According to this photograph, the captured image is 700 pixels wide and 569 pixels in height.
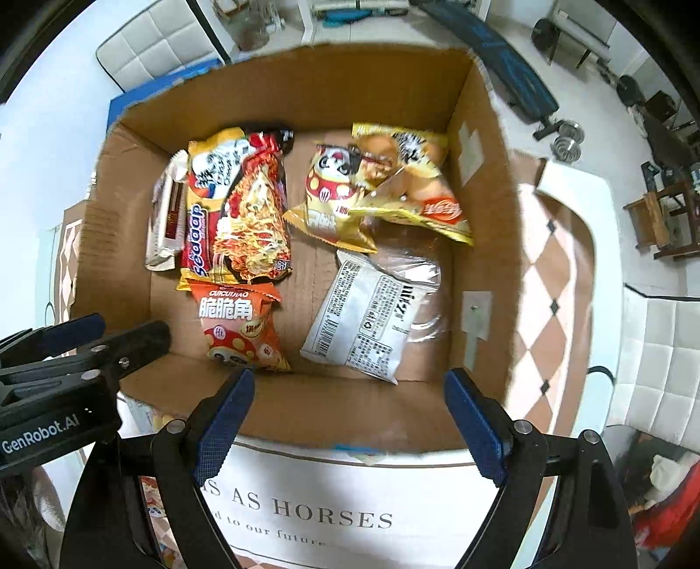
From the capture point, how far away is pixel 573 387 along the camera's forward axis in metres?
0.209

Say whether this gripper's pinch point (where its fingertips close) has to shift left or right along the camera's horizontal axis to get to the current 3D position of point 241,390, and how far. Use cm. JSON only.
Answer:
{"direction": "left", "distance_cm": 4.3}

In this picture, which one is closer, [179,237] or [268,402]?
[268,402]

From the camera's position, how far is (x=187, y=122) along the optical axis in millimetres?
183

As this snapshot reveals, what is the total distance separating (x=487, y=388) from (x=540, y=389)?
0.145m

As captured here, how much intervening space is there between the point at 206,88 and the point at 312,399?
0.827 feet

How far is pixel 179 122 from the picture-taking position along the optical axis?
17.9cm

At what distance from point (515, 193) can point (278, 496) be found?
0.349 m

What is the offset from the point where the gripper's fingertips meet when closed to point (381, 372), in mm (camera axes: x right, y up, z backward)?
(23, -20, -68)

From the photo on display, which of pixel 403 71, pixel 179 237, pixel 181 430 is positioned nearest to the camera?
pixel 181 430

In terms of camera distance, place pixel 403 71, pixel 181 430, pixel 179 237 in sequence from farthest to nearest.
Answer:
pixel 179 237 > pixel 403 71 > pixel 181 430

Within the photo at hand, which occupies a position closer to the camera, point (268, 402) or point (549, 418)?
point (268, 402)

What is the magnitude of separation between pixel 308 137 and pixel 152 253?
0.189 meters

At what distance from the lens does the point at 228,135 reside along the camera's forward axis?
0.206m

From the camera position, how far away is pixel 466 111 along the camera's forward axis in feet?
0.493

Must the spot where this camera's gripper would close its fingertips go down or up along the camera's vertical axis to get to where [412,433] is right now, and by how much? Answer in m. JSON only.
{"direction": "down", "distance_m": 0.038}

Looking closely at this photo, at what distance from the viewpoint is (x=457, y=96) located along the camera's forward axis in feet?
0.510

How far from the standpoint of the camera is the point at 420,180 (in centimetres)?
16.5

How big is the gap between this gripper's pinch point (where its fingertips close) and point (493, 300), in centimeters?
9.0

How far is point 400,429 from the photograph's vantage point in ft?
0.449

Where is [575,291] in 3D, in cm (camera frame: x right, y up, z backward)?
(23.7, 0.5, -20.9)

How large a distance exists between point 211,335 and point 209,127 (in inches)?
7.82

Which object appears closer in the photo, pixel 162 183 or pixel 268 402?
pixel 268 402

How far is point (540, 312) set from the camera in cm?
21.4

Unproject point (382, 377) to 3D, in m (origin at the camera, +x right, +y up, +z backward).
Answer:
(0.025, -0.062, -0.200)

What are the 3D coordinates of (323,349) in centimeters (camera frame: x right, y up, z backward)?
(-2.0, -4.1, -20.7)

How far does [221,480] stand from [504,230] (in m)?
0.370
